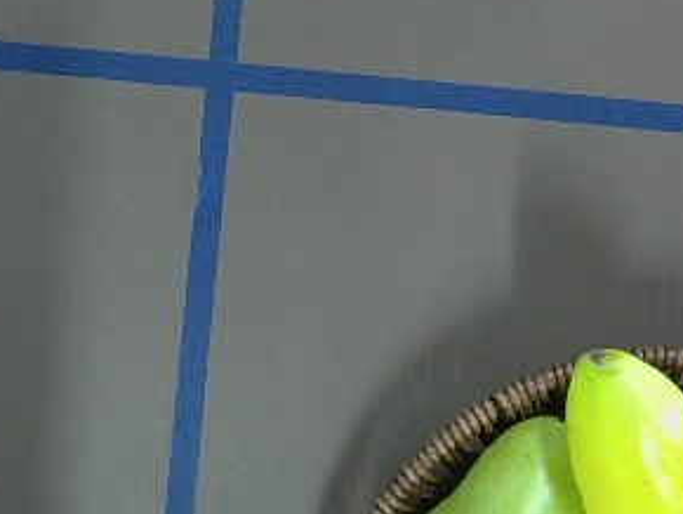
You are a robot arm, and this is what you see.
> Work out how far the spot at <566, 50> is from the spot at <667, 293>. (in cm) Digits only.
9.3
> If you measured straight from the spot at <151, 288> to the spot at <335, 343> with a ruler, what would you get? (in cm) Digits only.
6.7
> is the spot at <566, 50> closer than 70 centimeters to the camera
yes
